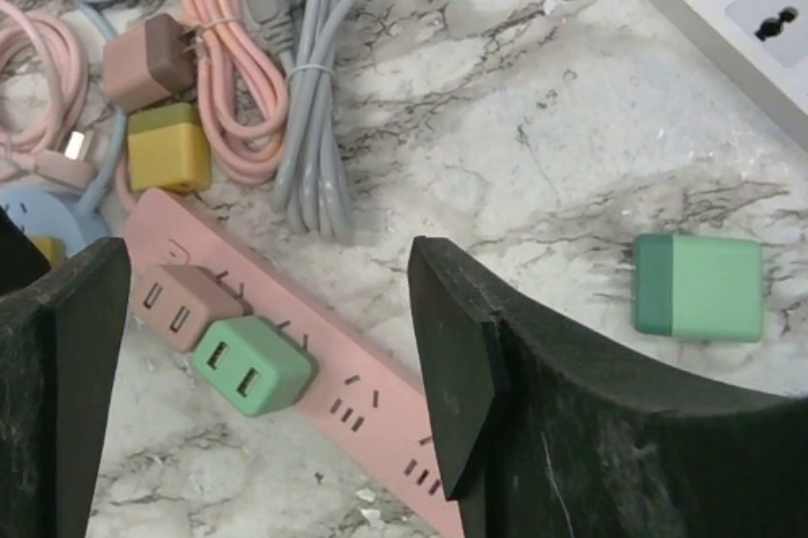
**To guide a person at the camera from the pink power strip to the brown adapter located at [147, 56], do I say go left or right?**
Left

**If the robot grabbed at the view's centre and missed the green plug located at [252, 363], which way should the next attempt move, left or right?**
Left

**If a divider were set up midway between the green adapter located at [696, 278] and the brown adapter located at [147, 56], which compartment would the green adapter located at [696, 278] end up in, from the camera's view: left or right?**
Right

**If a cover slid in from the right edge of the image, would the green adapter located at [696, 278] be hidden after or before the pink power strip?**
Before

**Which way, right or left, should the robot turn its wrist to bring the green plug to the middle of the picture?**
Left

